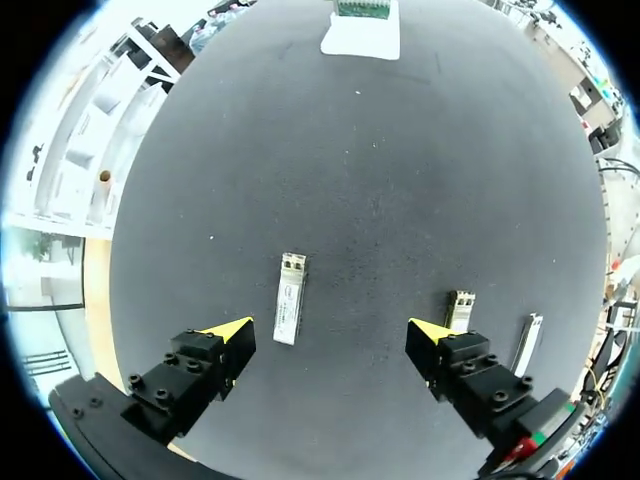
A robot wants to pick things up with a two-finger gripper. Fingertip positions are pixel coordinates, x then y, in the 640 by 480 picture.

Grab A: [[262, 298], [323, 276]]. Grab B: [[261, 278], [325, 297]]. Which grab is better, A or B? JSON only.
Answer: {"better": "B", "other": "slips"}

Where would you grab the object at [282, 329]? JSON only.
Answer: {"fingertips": [[264, 294], [319, 306]]}

